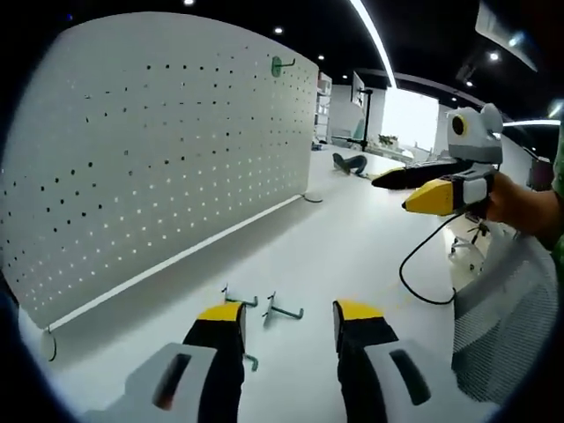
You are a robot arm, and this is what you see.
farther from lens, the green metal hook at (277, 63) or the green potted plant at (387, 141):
the green potted plant
